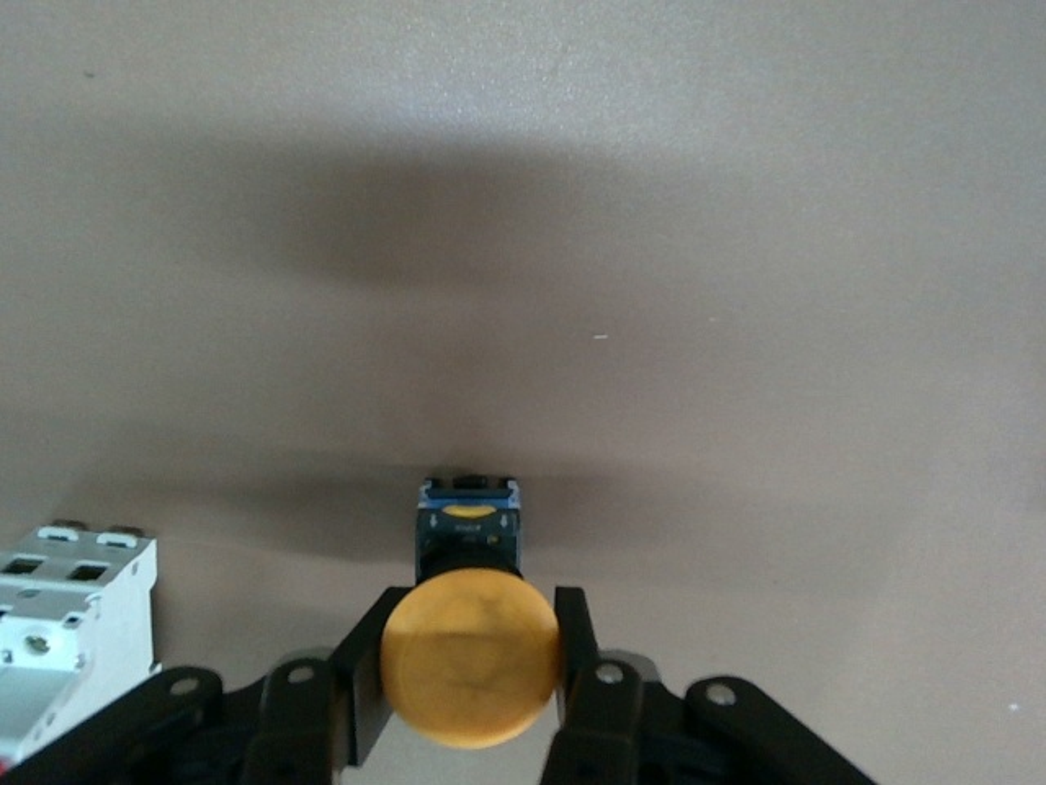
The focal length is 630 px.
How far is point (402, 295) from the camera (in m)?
0.178
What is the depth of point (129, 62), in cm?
15.3
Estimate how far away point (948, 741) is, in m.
0.259
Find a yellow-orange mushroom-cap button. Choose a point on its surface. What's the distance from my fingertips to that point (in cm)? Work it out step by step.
Where the fingertips would meet: pixel (485, 625), depth: about 16.4 cm
Yellow-orange mushroom-cap button: pixel (469, 641), depth: about 13.1 cm
Ahead = object depth - fingertip depth = 13.1 - 16.4 = -3.3 cm
Right of the fingertips: about -0.1 cm
Down from the fingertips: about -0.9 cm
Total distance = sqrt(ahead^2 + right^2 + down^2) = sqrt((-3.3)^2 + (-0.1)^2 + (-0.9)^2) = 3.4 cm
